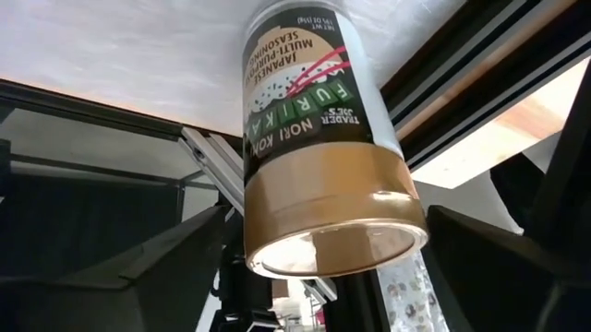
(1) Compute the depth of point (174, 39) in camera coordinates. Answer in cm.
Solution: Approx. 15.2 centimetres.
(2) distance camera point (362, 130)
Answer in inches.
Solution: Approx. 3.9 inches.
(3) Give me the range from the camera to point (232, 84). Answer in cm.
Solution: Approx. 18.1 centimetres.
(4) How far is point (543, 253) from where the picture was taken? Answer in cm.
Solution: Approx. 7.0 centimetres.
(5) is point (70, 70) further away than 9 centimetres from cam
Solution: Yes.
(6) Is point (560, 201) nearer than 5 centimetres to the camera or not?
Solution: No.
